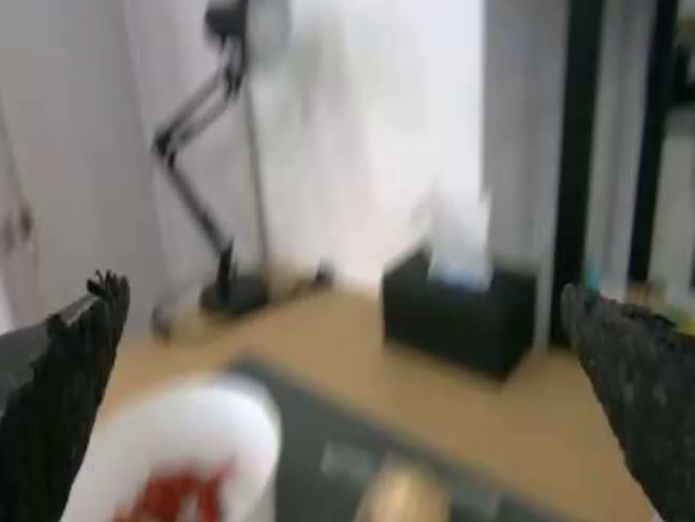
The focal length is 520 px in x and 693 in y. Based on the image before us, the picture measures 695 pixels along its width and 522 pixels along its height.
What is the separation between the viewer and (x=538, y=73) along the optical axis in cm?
89.0

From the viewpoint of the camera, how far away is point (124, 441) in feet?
1.876

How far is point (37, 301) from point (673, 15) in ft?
4.765

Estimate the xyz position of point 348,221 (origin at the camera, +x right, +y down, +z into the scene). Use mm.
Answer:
(-1, -58, 1042)

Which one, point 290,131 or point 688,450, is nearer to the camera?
point 688,450

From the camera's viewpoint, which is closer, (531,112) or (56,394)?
(56,394)

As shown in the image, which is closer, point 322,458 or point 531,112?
point 322,458

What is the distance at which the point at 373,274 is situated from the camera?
3.376 ft

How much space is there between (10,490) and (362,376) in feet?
2.378

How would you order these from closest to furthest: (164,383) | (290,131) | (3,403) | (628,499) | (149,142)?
1. (3,403)
2. (628,499)
3. (164,383)
4. (290,131)
5. (149,142)

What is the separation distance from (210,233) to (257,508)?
0.643 metres

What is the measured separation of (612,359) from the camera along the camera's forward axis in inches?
4.18

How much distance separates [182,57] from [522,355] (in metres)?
0.910

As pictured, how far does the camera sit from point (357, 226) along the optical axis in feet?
3.373

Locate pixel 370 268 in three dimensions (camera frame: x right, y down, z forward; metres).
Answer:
(0.043, 0.014, 1.033)

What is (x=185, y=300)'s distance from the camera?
104.5 centimetres

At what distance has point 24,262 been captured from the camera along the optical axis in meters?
1.083

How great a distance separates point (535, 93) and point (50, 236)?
1.056 m

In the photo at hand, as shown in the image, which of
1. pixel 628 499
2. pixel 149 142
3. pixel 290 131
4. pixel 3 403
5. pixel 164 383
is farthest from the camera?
pixel 149 142

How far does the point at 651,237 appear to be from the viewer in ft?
4.251

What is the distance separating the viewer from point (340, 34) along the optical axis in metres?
0.945

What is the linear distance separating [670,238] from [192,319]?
145.7cm

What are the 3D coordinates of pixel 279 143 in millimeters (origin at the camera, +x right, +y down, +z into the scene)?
(-151, -190, 1134)
